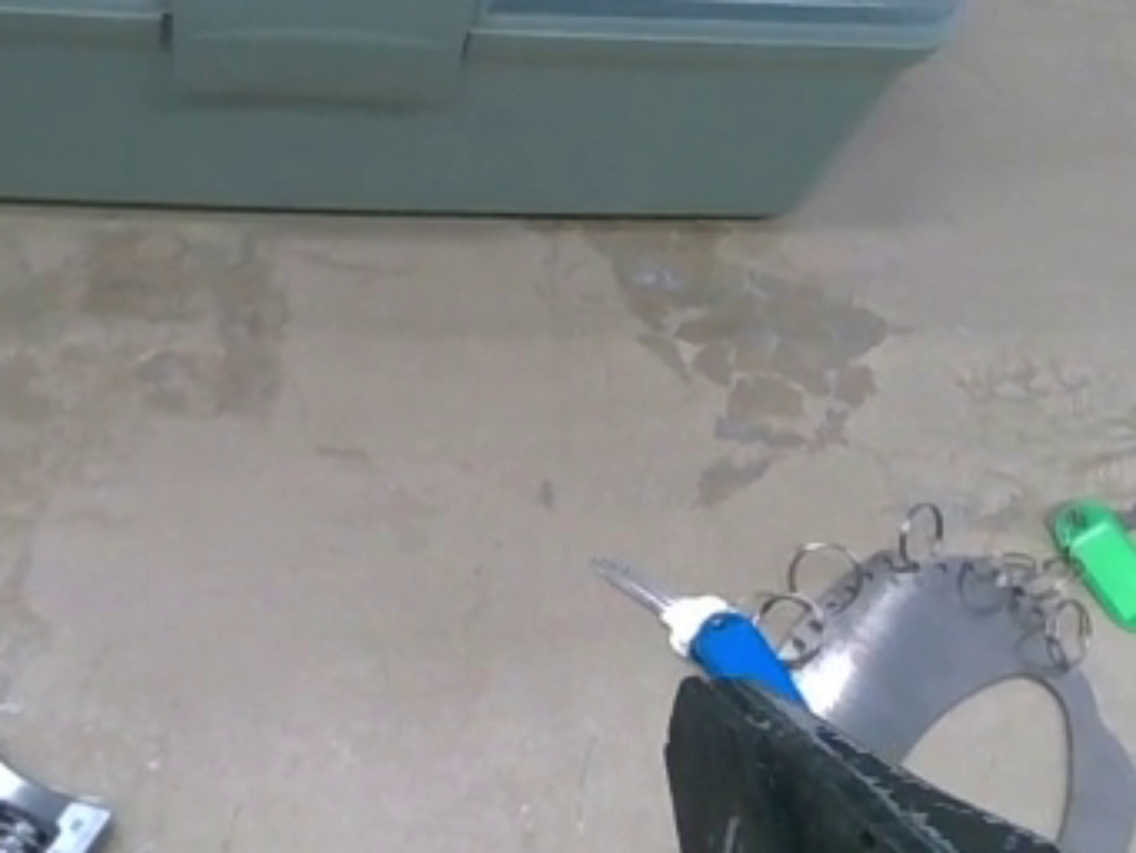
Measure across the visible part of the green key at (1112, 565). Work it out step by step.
Real size ≈ 3.8 cm
Opposite edges: (1112, 511), (1112, 618)
Apparent size = 618 − 511 = 107 px
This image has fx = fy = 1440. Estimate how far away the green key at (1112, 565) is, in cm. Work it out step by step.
Depth = focal length × real size ÷ apparent size = 1440 × 3.8 ÷ 107 = 51.1 cm
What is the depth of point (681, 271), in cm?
54.7
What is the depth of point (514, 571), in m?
0.472
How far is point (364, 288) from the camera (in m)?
0.526
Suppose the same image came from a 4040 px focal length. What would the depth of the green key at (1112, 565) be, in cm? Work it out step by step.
Depth = focal length × real size ÷ apparent size = 4040 × 3.8 ÷ 107 = 143.5 cm
